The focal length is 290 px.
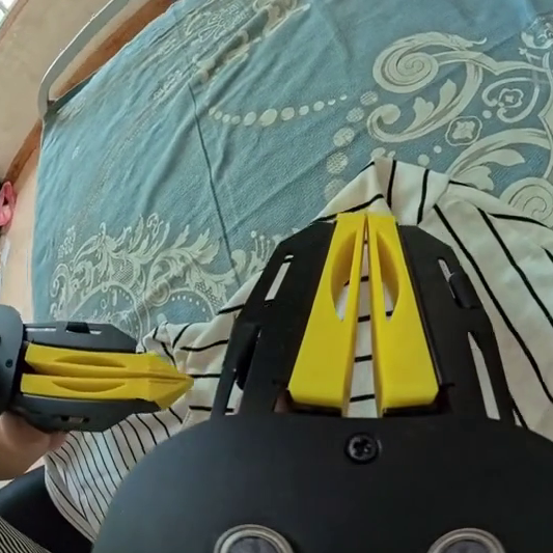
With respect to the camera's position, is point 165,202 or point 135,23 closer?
point 165,202

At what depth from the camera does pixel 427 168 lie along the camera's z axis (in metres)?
0.211

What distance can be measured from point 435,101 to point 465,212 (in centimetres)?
12.8

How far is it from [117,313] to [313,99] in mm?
372

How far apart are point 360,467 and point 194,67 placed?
1.779ft

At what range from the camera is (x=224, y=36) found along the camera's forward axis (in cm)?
39.2

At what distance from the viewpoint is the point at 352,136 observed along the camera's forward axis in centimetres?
26.0

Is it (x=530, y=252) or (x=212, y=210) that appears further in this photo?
(x=212, y=210)

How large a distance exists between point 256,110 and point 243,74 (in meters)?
0.085

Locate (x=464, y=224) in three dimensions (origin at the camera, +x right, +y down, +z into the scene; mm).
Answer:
(148, -39, 194)

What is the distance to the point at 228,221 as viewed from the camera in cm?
31.5

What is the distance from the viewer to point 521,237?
0.173 meters

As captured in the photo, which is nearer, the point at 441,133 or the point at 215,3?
the point at 441,133

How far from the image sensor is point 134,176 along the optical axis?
1.367ft

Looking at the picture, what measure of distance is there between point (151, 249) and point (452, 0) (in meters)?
0.516

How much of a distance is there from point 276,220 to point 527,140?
0.258 meters

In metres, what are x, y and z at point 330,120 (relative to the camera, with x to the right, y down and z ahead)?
(0.051, -0.164, 0.274)

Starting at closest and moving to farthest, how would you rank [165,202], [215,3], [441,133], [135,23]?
1. [441,133]
2. [165,202]
3. [215,3]
4. [135,23]

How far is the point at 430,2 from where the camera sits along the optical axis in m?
0.229

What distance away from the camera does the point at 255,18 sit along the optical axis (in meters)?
0.366

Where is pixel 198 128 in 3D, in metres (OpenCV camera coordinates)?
(-0.116, -0.194, 0.366)

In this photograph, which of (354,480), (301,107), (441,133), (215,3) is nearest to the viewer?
(354,480)

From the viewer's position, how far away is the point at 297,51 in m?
0.313
